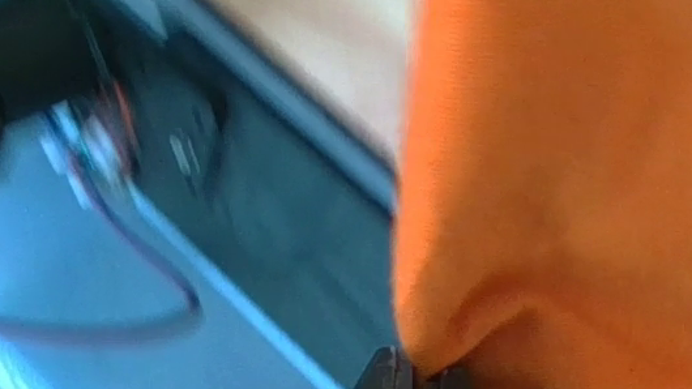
### point (598, 371) further than 10 centimetres from cam
Yes

### What's the camera's distance to point (387, 24)?
~30.7 centimetres

### How far from the camera would you say point (188, 223) is?
~45.8 centimetres

### What distance is point (46, 349) from the camera at?
~72.0 centimetres

